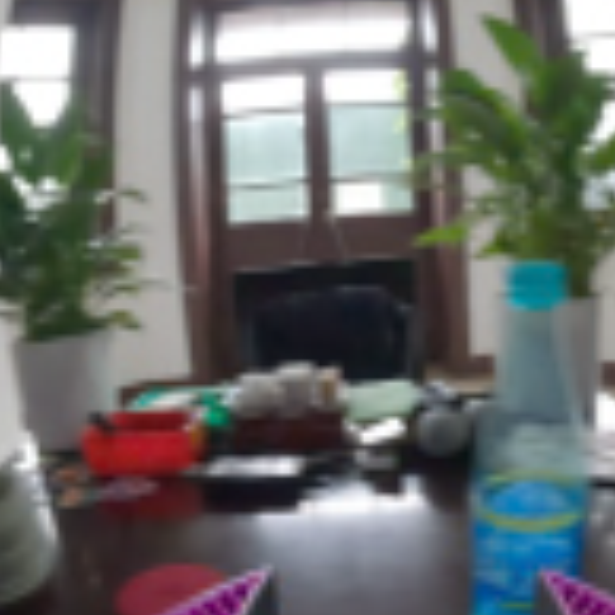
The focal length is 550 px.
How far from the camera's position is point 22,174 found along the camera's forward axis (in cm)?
65.7

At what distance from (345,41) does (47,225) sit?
3.370 m

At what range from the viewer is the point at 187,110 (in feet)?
11.068

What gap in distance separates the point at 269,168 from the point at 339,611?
3.522m

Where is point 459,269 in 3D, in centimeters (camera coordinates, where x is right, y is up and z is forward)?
(96.0, 25.3, 344.2)

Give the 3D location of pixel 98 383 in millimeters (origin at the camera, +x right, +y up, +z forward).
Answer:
(-281, -94, 695)

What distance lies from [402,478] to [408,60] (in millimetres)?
3497

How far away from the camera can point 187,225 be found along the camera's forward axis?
11.462 feet

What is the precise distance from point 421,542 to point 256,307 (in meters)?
0.850

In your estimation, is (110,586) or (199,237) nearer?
(110,586)

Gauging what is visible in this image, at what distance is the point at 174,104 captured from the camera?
11.041ft

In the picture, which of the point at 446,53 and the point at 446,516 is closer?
the point at 446,516

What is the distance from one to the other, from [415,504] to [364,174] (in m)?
3.312

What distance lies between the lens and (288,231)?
12.219ft

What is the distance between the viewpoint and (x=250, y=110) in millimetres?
3609

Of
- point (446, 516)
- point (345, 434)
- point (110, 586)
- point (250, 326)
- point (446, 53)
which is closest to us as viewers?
point (110, 586)

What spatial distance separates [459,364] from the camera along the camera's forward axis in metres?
3.555

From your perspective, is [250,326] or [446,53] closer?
[250,326]

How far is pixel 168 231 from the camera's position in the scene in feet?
11.496

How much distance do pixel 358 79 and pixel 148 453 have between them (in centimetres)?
343.6

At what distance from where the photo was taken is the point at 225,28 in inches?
139.07

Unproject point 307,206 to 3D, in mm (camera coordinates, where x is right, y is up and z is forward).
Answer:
(-13, 683, 3693)

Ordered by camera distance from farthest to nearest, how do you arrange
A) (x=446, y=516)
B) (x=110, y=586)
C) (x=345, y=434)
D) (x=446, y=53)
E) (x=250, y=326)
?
(x=446, y=53) → (x=250, y=326) → (x=345, y=434) → (x=446, y=516) → (x=110, y=586)
